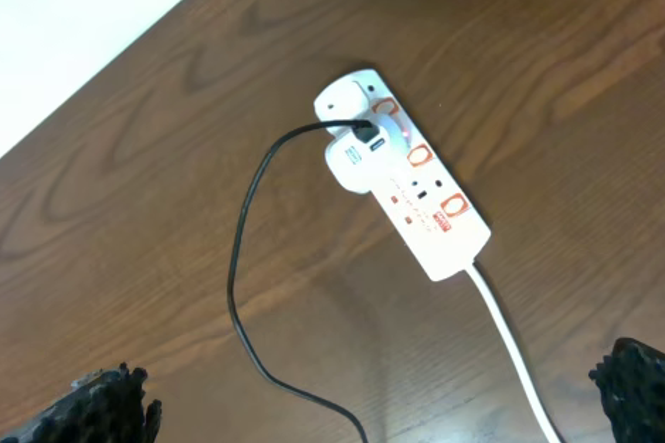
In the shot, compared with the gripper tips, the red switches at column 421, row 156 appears higher.
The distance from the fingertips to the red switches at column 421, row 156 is 33.1cm.
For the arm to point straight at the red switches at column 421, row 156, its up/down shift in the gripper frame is 4.3cm down.
